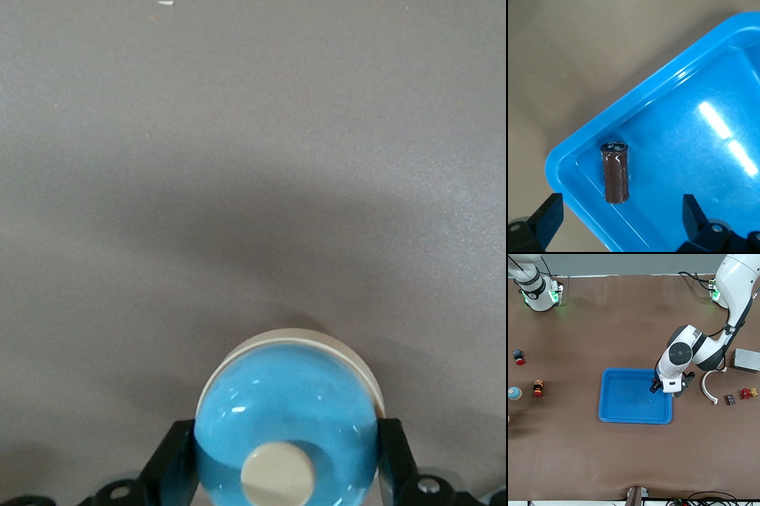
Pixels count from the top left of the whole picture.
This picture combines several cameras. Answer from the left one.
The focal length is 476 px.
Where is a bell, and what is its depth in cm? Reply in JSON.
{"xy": [287, 443], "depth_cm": 12.7}
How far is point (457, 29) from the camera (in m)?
0.182
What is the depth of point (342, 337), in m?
0.198
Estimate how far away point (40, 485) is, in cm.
21.7
